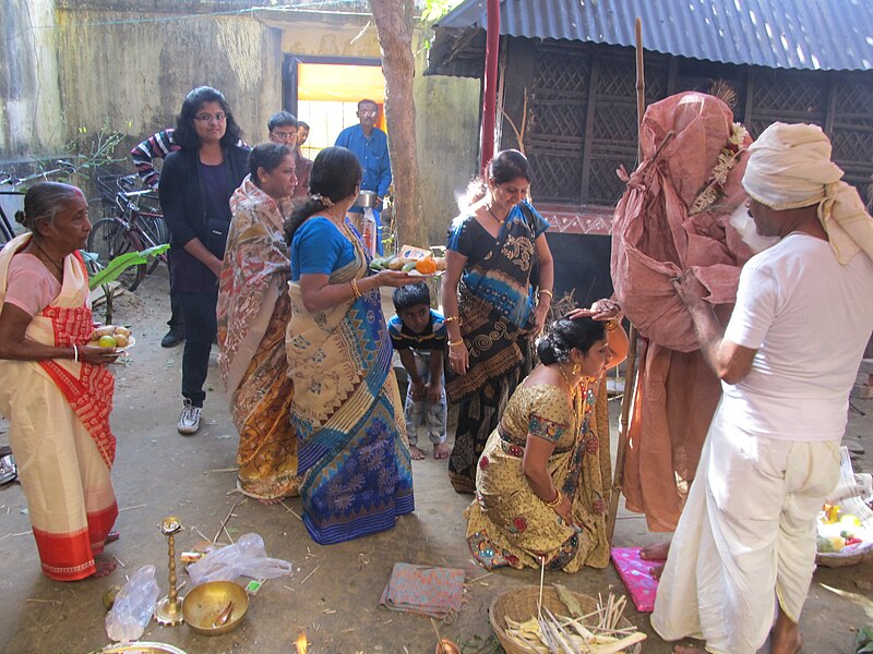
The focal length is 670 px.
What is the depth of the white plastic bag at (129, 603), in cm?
276.4
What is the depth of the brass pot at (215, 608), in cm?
276.4
